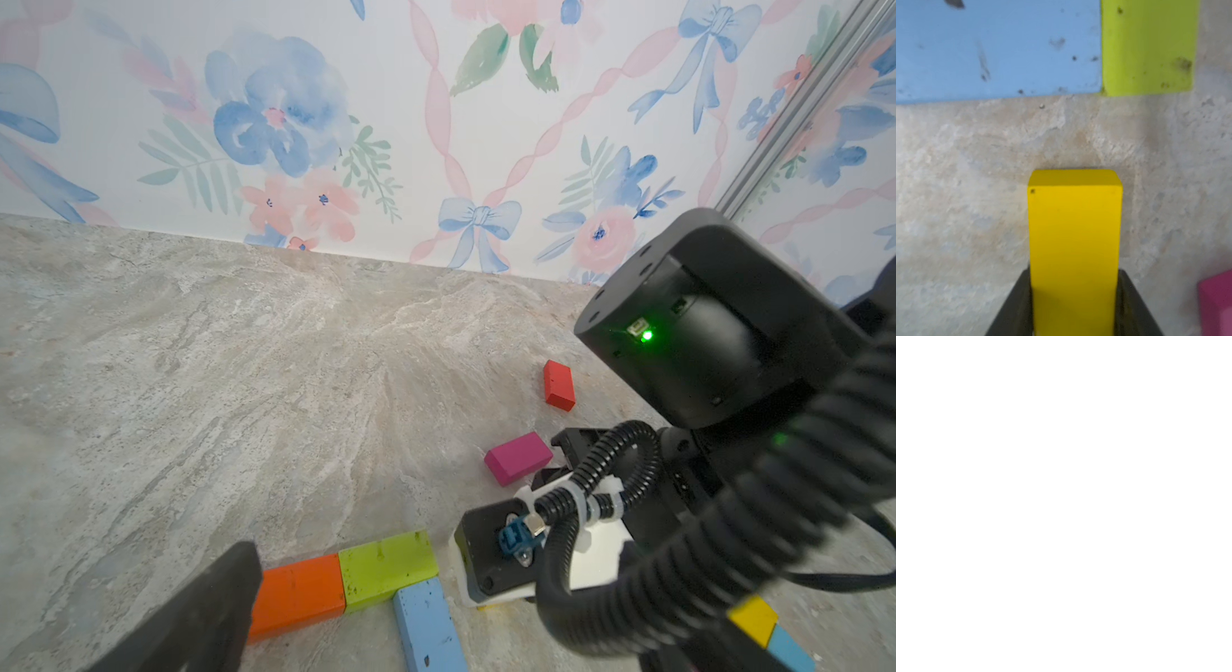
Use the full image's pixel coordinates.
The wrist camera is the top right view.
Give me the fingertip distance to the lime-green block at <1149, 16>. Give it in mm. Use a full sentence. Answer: The lime-green block at <1149, 16> sits 93 mm from the gripper's fingertips.
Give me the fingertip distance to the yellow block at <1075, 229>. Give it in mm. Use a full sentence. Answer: The yellow block at <1075, 229> sits 31 mm from the gripper's fingertips.
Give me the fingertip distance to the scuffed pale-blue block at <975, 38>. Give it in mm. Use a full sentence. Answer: The scuffed pale-blue block at <975, 38> sits 89 mm from the gripper's fingertips.
